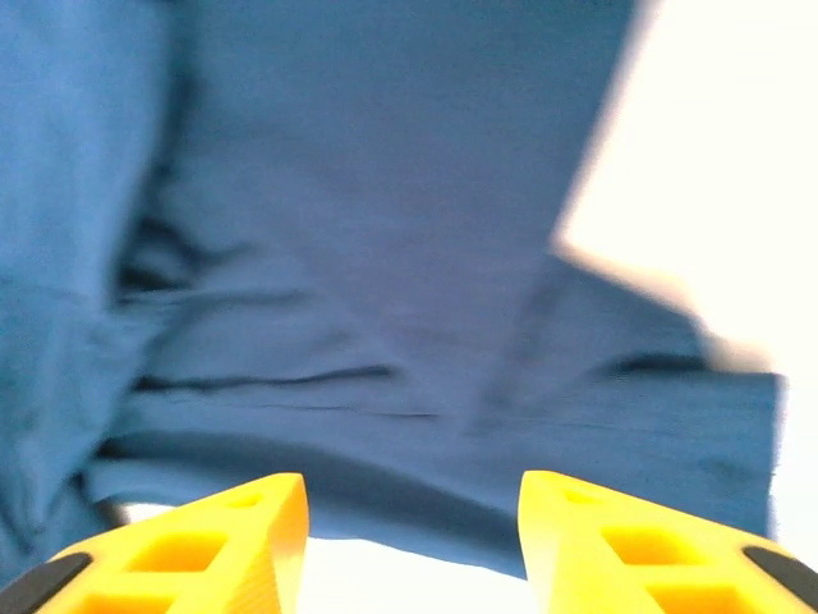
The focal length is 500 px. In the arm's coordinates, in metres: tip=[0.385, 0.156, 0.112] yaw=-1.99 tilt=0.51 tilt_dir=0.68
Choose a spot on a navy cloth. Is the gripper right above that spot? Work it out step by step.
Navy cloth: at (279, 210)
Where the gripper would land: (530, 352)
Error right in the image: about -0.105 m
Error up in the image: about 0.049 m
Image right, in the arm's axes = (cos(yaw), sin(yaw)) = (cos(-1.99), sin(-1.99)) = (-0.407, -0.913)
Image up, in the arm's axes = (-sin(yaw), cos(yaw)) = (0.913, -0.407)
Move = error right * image right + error up * image up = -0.105 * (-0.407, -0.913) + 0.049 * (0.913, -0.407) = (0.087, 0.076) m
Goal = tip + move = (0.385, 0.156) + (0.087, 0.076) = (0.472, 0.232) m
Distance to move = sqrt(0.087^2 + 0.076^2) = 0.116 m
Lined up (within 0.02 m)? 0.116 >= 0.02, so no
